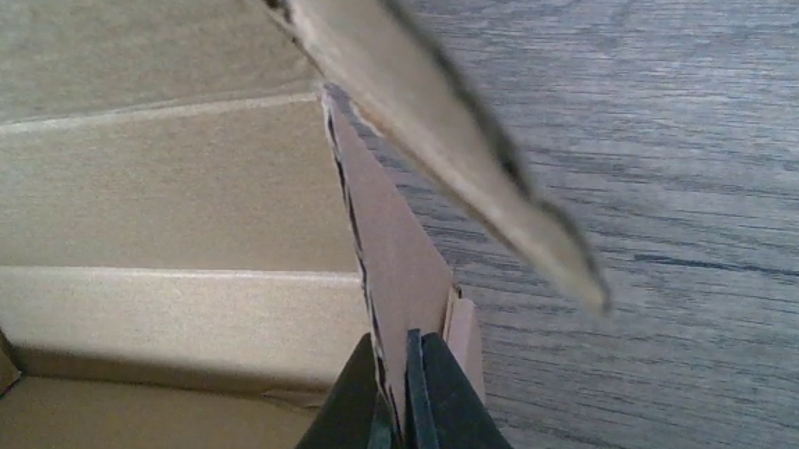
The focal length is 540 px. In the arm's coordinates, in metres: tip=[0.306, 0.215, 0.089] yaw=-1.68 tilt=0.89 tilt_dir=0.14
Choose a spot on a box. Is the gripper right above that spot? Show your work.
Box: at (182, 239)
Where the gripper would land: (400, 366)
Gap right in the image ≈ -0.063 m
Gap up in the image ≈ 0.032 m
Image right, in the arm's axes = (cos(yaw), sin(yaw)) = (cos(-1.68), sin(-1.68)) = (-0.109, -0.994)
Image up, in the arm's axes = (-sin(yaw), cos(yaw)) = (0.994, -0.109)
Move = gap right * image right + gap up * image up = -0.063 * (-0.109, -0.994) + 0.032 * (0.994, -0.109) = (0.039, 0.059) m
New position = tip + move = (0.306, 0.215) + (0.039, 0.059) = (0.345, 0.274) m
Length of the move = sqrt(0.039^2 + 0.059^2) = 0.071 m
Lined up (within 0.02 m)? 0.071 >= 0.02, so no
